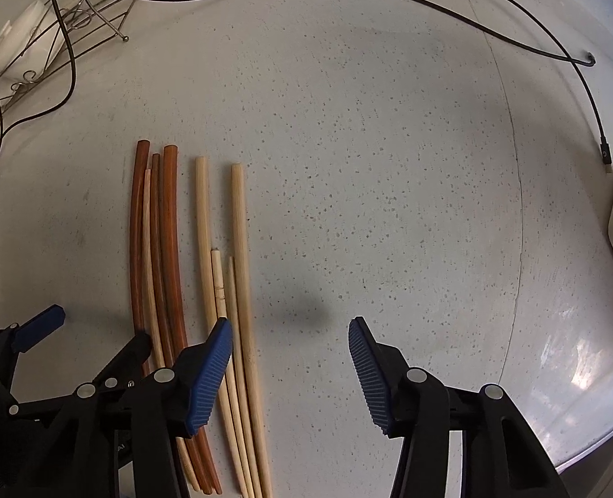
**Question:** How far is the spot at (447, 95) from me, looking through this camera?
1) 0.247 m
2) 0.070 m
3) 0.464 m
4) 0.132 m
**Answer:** 4)

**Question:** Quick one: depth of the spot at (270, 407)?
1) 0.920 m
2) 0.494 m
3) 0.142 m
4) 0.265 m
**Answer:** 3)

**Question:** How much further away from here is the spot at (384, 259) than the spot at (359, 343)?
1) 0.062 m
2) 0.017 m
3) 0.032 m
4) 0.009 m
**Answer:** 3)

